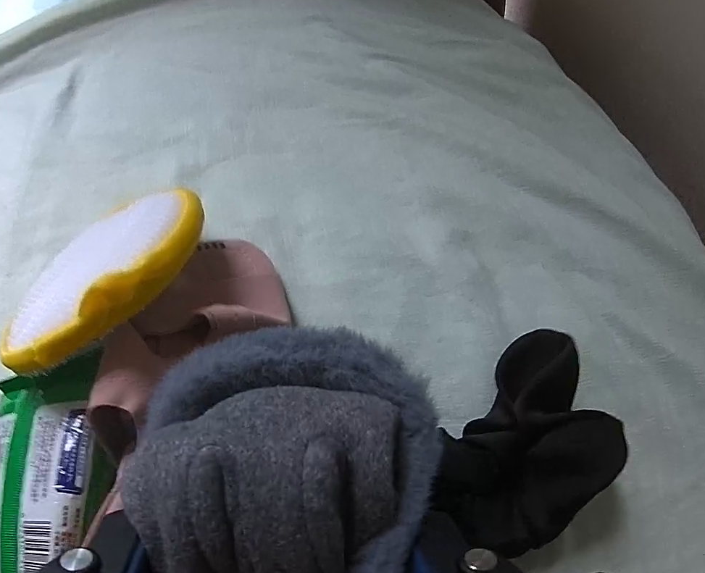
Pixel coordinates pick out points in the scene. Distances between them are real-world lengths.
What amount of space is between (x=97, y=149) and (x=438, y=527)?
27.7cm

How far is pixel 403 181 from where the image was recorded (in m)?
0.211

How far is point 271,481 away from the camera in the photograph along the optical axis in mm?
75

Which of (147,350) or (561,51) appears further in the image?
(561,51)

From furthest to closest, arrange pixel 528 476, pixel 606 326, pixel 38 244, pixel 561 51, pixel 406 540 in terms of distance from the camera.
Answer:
pixel 561 51, pixel 38 244, pixel 606 326, pixel 528 476, pixel 406 540

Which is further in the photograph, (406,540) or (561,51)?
(561,51)

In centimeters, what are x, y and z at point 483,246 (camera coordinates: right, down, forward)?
(5.7, -1.8, 18.9)

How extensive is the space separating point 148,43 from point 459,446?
1.295 ft

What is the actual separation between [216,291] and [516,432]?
111 mm

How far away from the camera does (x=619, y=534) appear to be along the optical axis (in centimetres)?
12.1

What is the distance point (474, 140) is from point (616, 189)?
0.278 feet

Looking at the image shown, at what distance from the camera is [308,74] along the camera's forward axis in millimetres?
270

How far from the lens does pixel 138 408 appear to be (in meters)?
0.116

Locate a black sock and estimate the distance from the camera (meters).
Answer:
(534, 446), 0.115 meters

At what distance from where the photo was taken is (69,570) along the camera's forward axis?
56mm

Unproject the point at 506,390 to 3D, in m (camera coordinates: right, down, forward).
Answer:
(0.049, 0.030, 0.131)

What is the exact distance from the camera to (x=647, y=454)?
137mm

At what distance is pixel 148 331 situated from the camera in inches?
5.30
